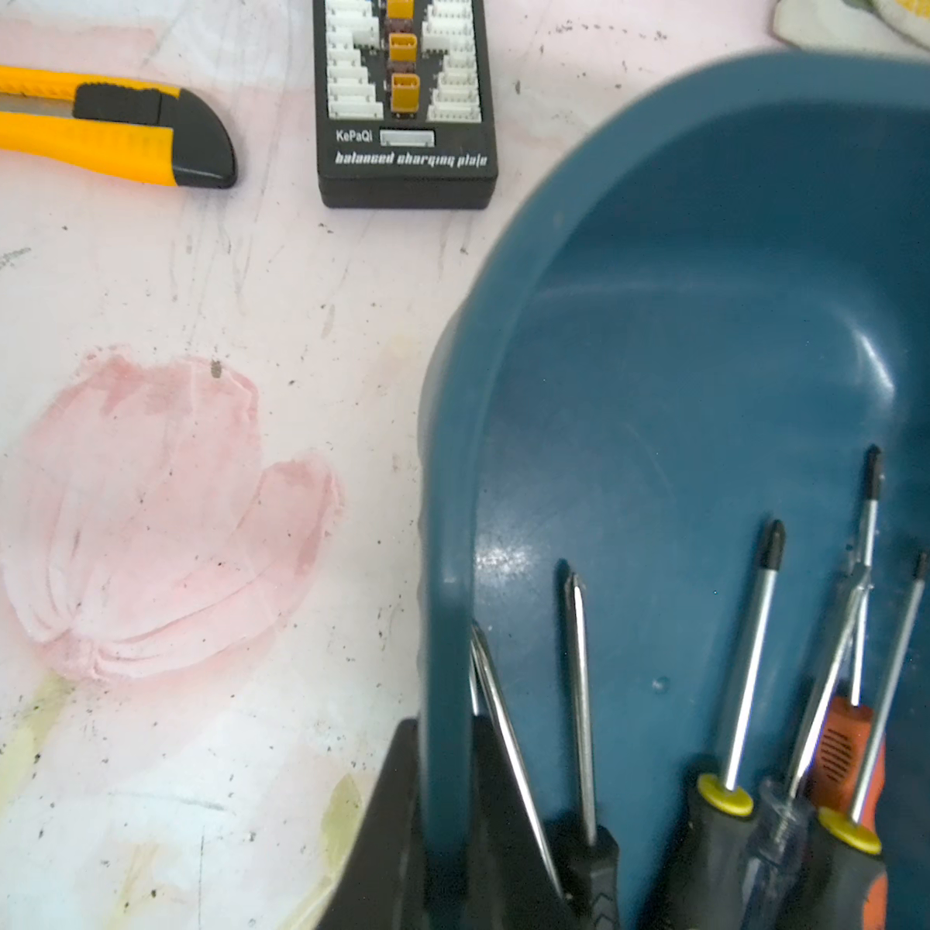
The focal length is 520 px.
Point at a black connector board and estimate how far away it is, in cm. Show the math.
Location: (404, 114)
Opposite edges: (316, 107), (490, 100)
Span in pixels = sqrt((490 - 316)^2 + (107 - 100)^2) = 174 px
Real span: about 6.7 cm
Depth = focal length * real span / span in pixels = 520 * 6.7 / 174 = 20.0 cm
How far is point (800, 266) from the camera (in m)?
0.136
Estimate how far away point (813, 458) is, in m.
0.153
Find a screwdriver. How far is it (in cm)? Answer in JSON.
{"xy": [838, 899], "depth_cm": 14.6}
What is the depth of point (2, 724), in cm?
16.6
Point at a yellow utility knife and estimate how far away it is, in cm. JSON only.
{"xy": [136, 130], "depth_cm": 18.7}
